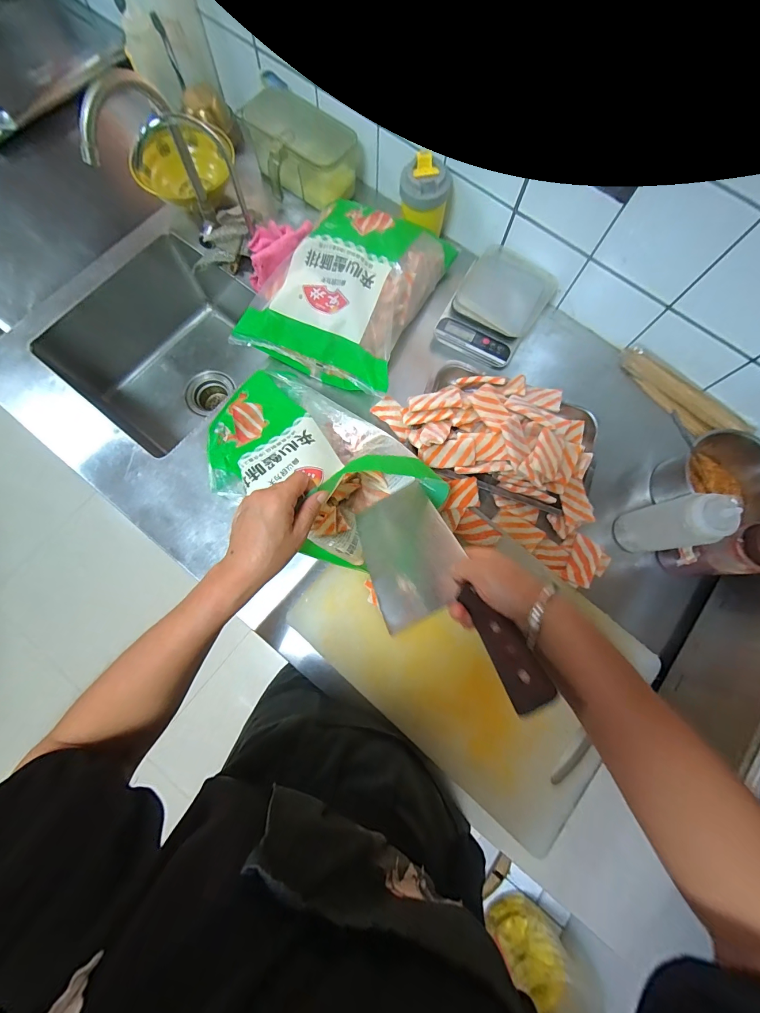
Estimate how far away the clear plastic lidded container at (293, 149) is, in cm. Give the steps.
Edge pixels: (240, 114), (355, 187)
Physical size ≈ 26.5 cm
Size in pixels = √((355 - 240)² + (187 - 114)²) = 136 px
Focal length ≈ 370 px
Distance from the camera = focal length · physical size / size in pixels = 370 · 26.5 / 136 = 72.1 cm
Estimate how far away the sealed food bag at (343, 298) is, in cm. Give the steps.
Edge pixels: (388, 212), (305, 374)
Physical size ≈ 31.8 cm
Size in pixels = √((388 - 305)² + (374 - 212)²) = 182 px
Distance from the camera = focal length · physical size / size in pixels = 370 · 31.8 / 182 = 64.6 cm
